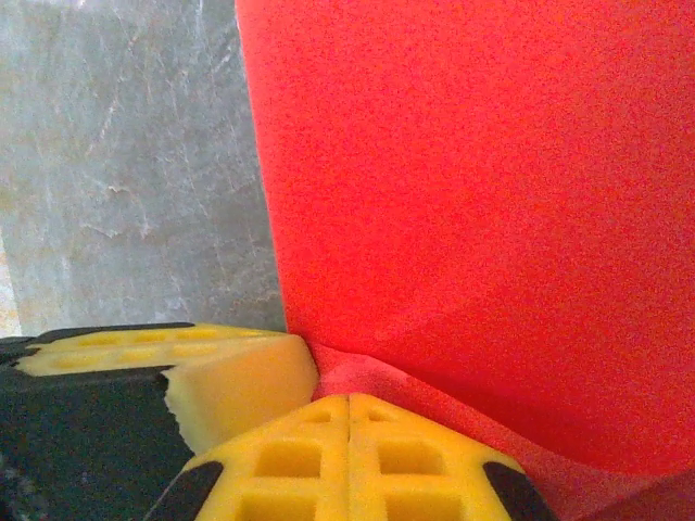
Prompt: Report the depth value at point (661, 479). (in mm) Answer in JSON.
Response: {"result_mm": 60}

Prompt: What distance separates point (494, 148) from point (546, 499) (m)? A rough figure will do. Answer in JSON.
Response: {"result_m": 0.06}

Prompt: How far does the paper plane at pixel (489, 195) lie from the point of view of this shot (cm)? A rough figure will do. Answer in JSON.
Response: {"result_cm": 7}

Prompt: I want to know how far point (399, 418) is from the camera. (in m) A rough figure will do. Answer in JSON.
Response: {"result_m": 0.08}

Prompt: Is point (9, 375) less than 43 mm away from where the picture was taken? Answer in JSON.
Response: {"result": false}

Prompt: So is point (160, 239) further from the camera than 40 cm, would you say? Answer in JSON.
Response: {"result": false}

